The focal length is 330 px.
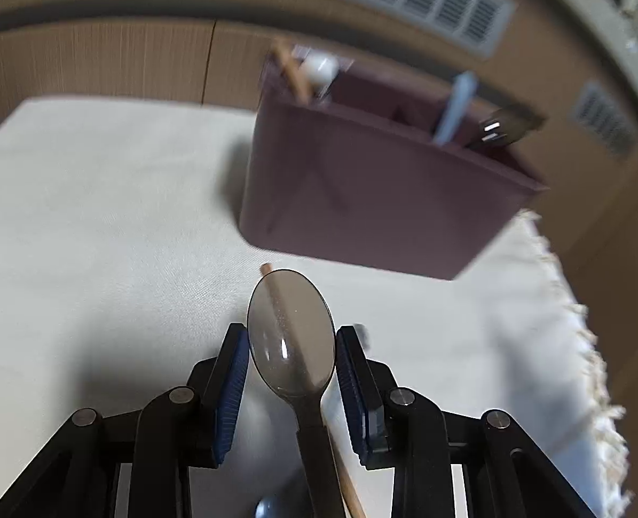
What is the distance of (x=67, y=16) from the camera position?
0.177m

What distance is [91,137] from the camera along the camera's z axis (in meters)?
0.216

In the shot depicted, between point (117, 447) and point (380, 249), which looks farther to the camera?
point (380, 249)

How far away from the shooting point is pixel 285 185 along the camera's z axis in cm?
16.6

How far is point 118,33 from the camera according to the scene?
0.209m

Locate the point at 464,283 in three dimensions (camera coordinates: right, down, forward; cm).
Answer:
(11.8, 2.0, 24.8)

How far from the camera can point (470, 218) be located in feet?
0.623

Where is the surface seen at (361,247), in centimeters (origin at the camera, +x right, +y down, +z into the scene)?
(2.7, -0.7, 20.7)

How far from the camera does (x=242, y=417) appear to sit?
139 mm

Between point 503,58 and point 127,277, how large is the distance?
1.384 feet

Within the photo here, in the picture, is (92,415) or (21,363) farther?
(21,363)

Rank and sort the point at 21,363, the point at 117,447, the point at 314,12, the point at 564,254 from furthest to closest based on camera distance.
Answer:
1. the point at 564,254
2. the point at 314,12
3. the point at 21,363
4. the point at 117,447

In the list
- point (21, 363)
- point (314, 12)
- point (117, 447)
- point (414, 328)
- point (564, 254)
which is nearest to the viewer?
point (117, 447)

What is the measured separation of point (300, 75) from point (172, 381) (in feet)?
0.564

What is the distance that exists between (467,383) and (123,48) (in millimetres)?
399

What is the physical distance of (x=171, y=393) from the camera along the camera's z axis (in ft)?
0.246

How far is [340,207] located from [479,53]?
0.279 m

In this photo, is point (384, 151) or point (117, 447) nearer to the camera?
point (117, 447)

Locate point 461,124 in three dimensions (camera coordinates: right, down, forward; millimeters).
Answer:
(108, -98, 215)

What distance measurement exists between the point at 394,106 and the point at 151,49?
0.229 metres

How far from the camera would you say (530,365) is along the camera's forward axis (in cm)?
21.4

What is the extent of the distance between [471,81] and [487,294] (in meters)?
0.167

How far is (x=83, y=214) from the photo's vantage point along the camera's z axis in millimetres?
173
